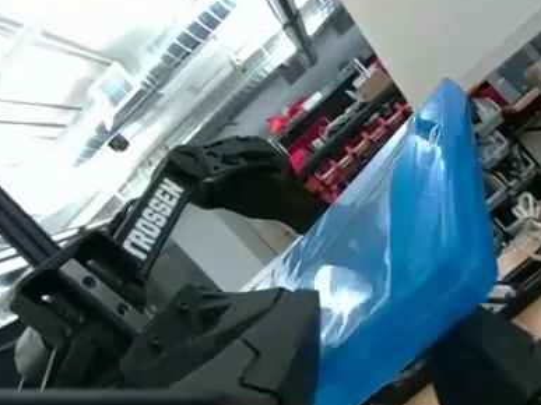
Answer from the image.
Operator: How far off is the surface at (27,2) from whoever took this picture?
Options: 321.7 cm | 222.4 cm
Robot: 321.7 cm
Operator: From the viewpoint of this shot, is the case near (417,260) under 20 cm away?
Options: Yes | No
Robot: Yes
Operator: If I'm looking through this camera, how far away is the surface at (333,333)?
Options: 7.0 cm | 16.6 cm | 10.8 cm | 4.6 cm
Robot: 10.8 cm
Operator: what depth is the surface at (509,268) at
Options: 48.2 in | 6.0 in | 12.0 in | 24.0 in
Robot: 24.0 in
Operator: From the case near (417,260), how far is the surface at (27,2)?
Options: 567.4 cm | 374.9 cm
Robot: 374.9 cm
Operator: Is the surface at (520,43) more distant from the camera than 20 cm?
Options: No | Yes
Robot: Yes
